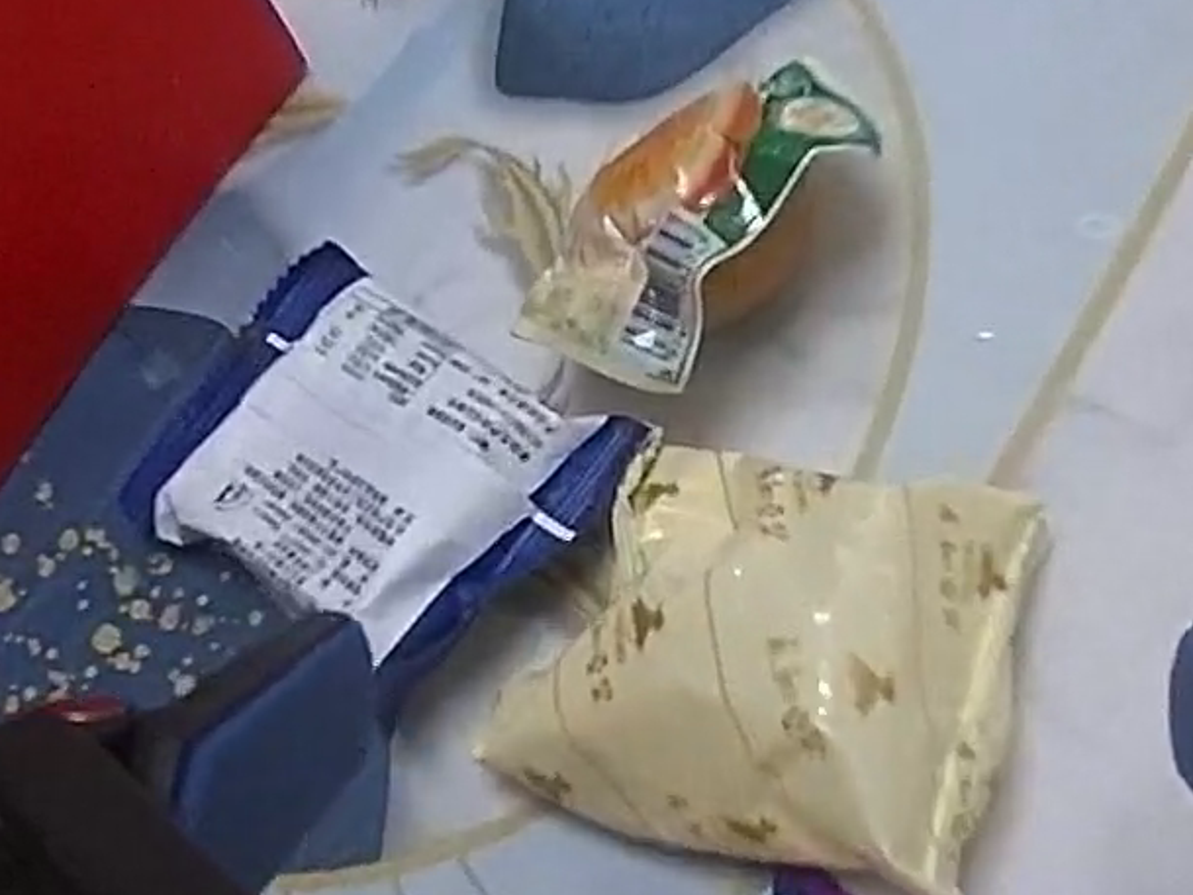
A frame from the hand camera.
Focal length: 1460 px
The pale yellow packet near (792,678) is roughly 5.9 centimetres across.
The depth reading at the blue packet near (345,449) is 23.7 centimetres.
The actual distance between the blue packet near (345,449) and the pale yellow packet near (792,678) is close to 9.4 centimetres.
